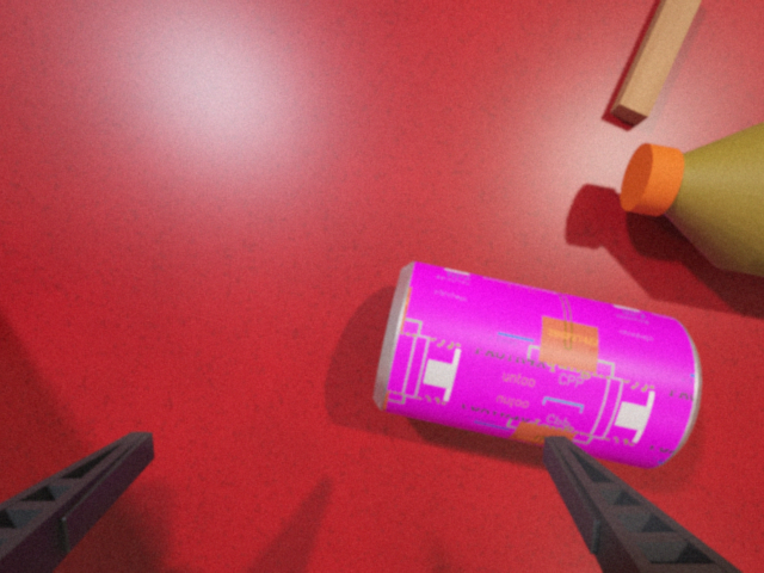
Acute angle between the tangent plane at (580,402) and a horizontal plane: 15°
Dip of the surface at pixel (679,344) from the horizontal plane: 41°
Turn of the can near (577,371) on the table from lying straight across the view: 12°
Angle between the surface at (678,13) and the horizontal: 0°
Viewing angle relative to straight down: 4°
